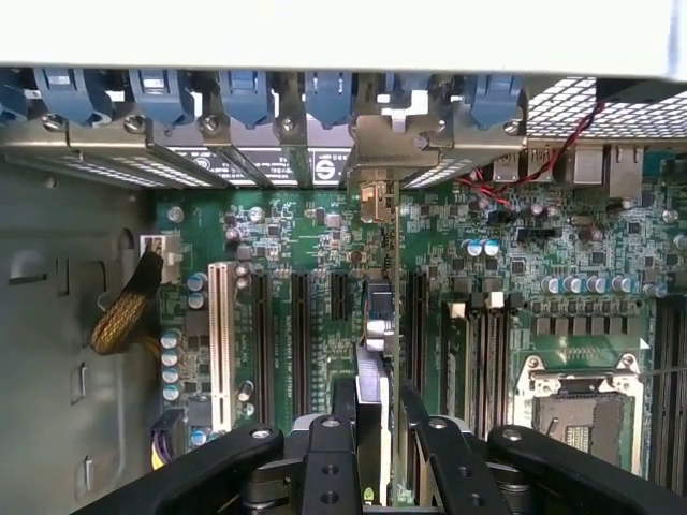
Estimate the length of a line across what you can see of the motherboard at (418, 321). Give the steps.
True size ~ 27.6 cm
Edge pixels: (163, 329), (670, 314)
Apparent size = sqrt((670 - 163)**2 + (329 - 314)**2) = 507 px
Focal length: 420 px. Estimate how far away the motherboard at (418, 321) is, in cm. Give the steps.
Distance = focal length * true size / apparent size = 420 * 27.6 / 507 = 22.9 cm
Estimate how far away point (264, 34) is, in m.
0.070
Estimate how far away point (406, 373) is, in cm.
22.8
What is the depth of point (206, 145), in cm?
11.5
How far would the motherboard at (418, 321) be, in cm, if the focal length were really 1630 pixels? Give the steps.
Distance = focal length * true size / apparent size = 1630 * 27.6 / 507 = 88.7 cm
